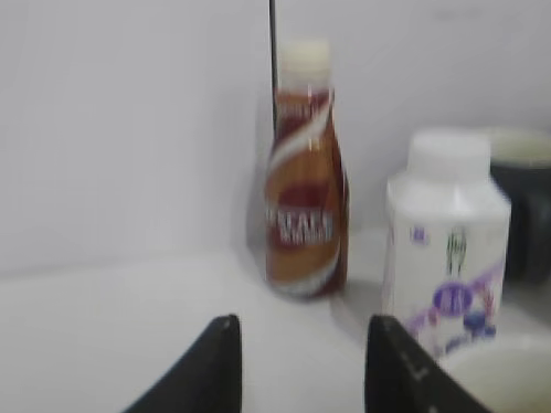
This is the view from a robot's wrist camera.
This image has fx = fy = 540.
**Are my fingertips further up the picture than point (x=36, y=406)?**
Yes.

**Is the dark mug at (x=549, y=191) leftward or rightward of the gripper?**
Right.

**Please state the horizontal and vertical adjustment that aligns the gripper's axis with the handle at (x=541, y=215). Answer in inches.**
Right: 5.8 in, down: 2.0 in.

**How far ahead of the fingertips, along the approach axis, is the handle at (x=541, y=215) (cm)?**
20.7 cm.

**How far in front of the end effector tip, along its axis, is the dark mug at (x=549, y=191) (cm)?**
23.0 cm.

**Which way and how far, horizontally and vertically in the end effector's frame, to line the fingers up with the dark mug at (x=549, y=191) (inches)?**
Right: 6.4 in, down: 1.7 in.

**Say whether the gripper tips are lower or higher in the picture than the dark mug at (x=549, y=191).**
Lower.

